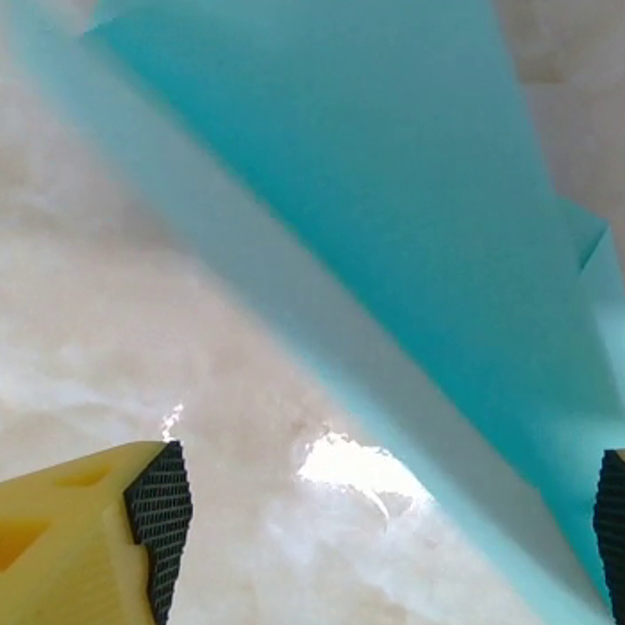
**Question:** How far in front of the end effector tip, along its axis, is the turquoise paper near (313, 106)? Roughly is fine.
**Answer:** 5 cm

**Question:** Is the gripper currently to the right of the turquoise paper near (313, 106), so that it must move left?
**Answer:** yes

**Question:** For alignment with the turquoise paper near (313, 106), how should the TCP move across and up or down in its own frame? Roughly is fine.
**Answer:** left: 1 cm and up: 4 cm

